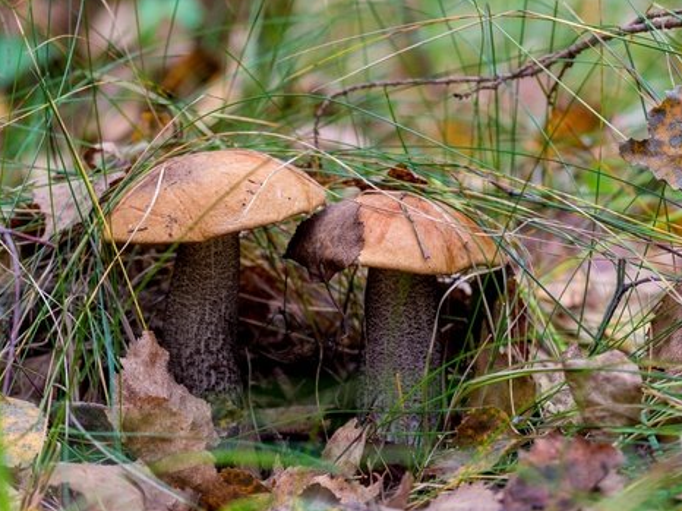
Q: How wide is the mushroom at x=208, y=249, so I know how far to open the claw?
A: Close to 84 mm.
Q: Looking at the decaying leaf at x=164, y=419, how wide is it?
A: Just about 33 mm.
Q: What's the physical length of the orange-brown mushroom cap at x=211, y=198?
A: About 79 mm.
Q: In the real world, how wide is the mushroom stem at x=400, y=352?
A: Probably around 30 mm.
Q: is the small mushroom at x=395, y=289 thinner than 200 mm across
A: Yes.
